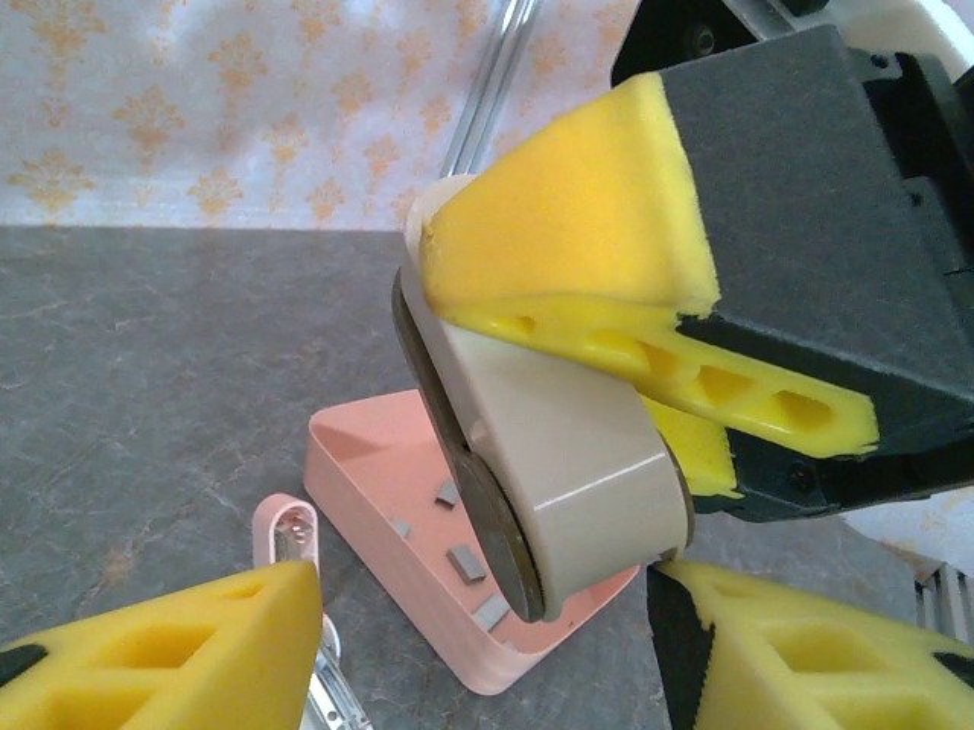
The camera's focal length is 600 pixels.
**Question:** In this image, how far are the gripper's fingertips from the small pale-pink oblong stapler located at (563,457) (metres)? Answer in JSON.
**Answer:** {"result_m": 0.029}

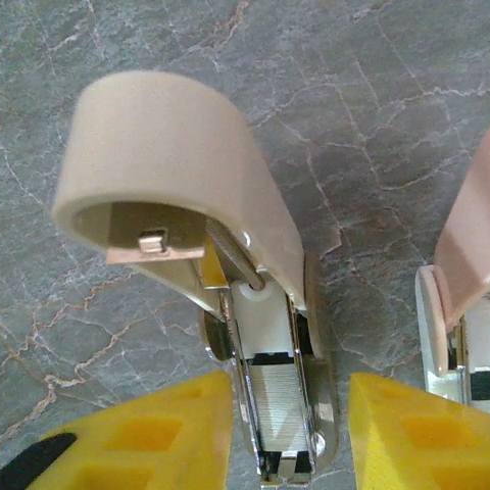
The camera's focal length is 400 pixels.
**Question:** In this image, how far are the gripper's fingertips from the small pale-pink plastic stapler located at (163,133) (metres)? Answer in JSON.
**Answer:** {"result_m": 0.070}

